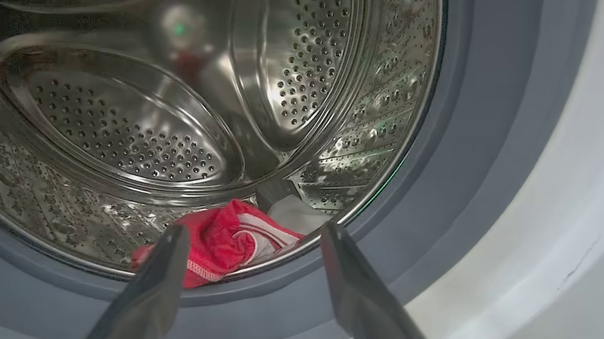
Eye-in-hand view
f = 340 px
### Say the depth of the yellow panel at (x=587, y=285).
can't see any yellow panel

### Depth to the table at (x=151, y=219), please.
not in frame

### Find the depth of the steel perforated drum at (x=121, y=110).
roughly 0.437 meters

